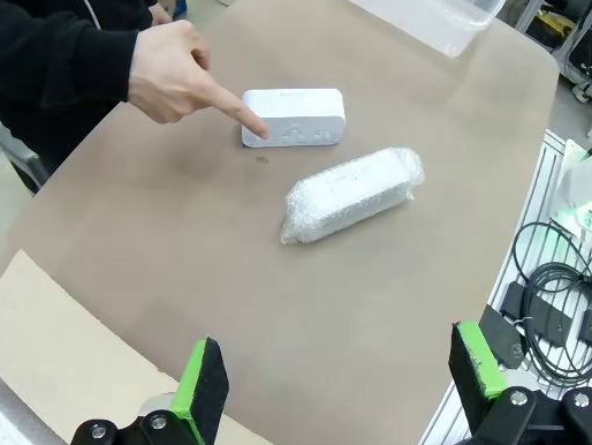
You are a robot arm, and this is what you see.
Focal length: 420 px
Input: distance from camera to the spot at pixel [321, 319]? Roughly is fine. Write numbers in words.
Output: Four hundred eighty-three millimetres
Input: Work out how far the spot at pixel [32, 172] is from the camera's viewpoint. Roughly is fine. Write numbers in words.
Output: One thousand ninety-six millimetres
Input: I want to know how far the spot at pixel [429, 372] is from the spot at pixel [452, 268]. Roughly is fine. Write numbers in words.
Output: One hundred forty-two millimetres
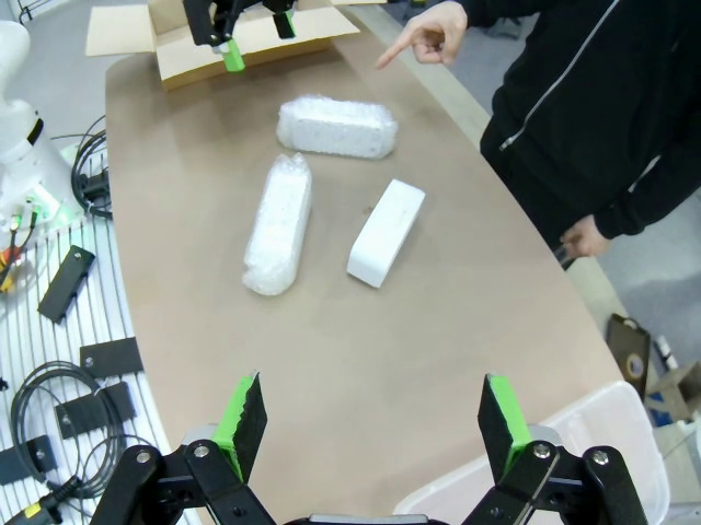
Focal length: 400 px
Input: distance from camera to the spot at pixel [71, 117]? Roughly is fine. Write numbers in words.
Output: One thousand seven hundred seventy-seven millimetres
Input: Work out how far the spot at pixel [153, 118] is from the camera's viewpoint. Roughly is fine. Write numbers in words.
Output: Six hundred twenty millimetres
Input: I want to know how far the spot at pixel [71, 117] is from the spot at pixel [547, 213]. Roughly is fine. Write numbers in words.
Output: Two thousand three hundred eighty-seven millimetres
